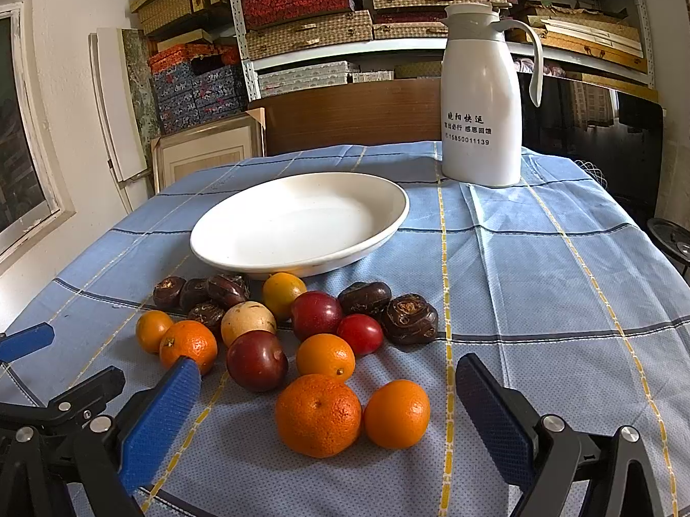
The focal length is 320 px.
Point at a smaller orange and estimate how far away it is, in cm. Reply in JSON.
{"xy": [322, 355], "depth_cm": 18.4}
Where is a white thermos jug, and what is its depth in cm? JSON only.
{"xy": [480, 81], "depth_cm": 36.5}
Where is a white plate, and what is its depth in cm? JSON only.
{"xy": [305, 225], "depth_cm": 38.4}
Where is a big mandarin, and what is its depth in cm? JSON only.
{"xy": [317, 410], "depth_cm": 14.3}
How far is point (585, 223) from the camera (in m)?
0.303
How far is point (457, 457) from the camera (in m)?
0.139
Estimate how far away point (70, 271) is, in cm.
39.6
